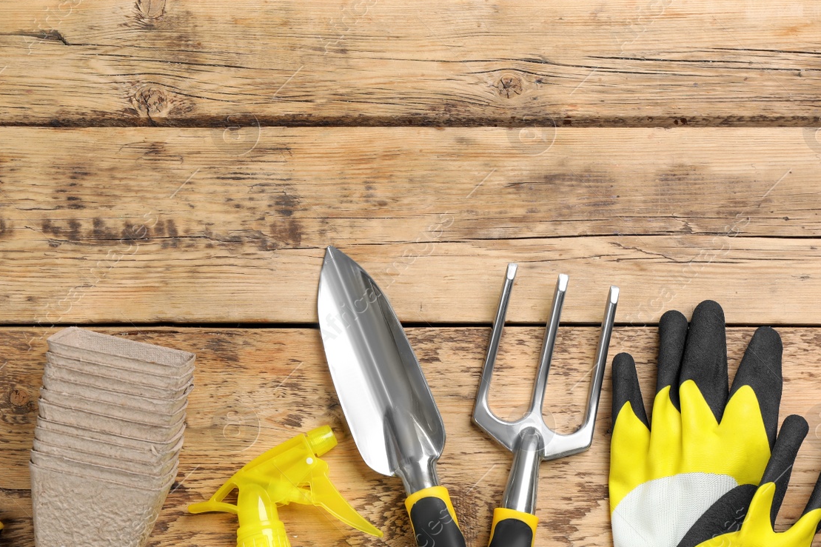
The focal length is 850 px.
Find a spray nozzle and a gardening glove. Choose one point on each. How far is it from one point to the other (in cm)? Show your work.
Spray nozzle: at (286, 484), depth ≈ 54.3 cm
Gardening glove: at (685, 441), depth ≈ 57.1 cm
Difference in the image plane ≈ 26.6 cm
Depth difference = 57.1 - 54.3 = 2.8 cm
Straight-line distance = √(difference in the image plane² + depth difference²) = √(26.6² + 2.8²) = 26.7 cm
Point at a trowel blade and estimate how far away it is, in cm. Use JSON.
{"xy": [377, 375], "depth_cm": 57.1}
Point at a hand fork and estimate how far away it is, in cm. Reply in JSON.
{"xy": [527, 462], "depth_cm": 56.0}
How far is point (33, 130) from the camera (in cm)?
59.6
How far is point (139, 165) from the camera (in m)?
0.59
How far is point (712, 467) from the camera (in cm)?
56.8
